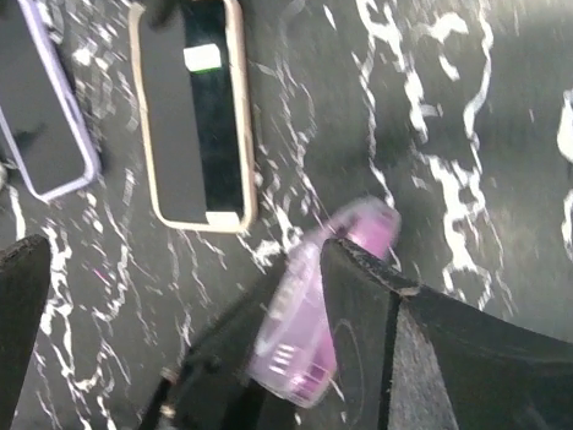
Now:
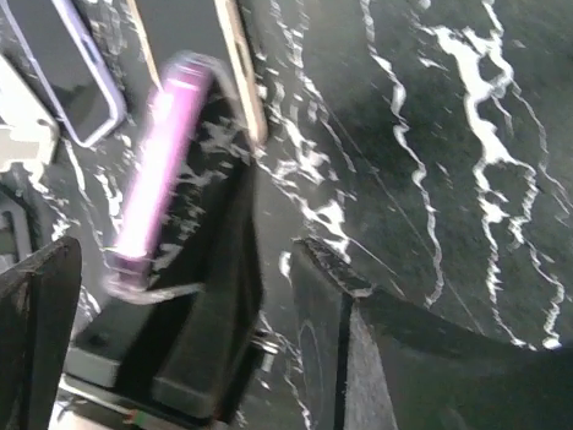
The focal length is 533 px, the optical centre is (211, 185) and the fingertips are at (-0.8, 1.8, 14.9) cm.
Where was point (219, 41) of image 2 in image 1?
[231, 127]
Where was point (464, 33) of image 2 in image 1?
[452, 165]
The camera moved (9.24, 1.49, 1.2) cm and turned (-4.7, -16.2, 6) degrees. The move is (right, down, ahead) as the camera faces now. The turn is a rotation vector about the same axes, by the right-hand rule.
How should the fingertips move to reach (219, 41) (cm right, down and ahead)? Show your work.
In image 1: (231, 127)
Lens distortion: small
Corrected for the turn = (231, 127) rotated by (4.7, 16.2, -6) degrees = (380, 68)
Shift in x = 380 - 219 = 161 px
Pixels from centre = 380 - 211 = 169 px
Depth = (focal length * move right - pixels from centre * move ahead) / shift = (533 * 9.24 - 169 * 1.2) / 161 = (4924.92 - 202.8) / 161 = 4722.12 / 161 = 29.3 cm
Right of the camera = (x - centre x) * depth / focal length = (219 - 211) * 29.3 / 533 = 0.4 cm
Down from the camera = (y - centre y) * depth / focal length = (41 - 185) * 29.3 / 533 = -7.9 cm
Offset = (right, down, depth) - fingertips = (0.4, -7.9, 29.3) - (-0.8, 1.8, 14.9) = (1.2, -9.7, 14.4) cm
Is that point where the fingertips would close? no
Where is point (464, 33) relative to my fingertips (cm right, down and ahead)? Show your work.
In image 1: (452, 165)
Lens distortion: small
Corrected for the turn = (452, 165) rotated by (4.7, 16.2, -6) degrees = (663, 73)
Shift in x = 663 - 464 = 199 px
Pixels from centre = 663 - 211 = 452 px
Depth = (focal length * move right - pixels from centre * move ahead) / shift = (533 * 9.24 - 452 * 1.2) / 199 = (4924.92 - 542.4) / 199 = 4382.52 / 199 = 22.0 cm
Right of the camera ~ 10.6 cm
Down from the camera ~ -6.3 cm
Offset = (right, down, depth) - fingertips = (10.6, -6.3, 22.0) - (-0.8, 1.8, 14.9) = (11.4, -8.1, 7.1) cm
Is that point where the fingertips would close? no
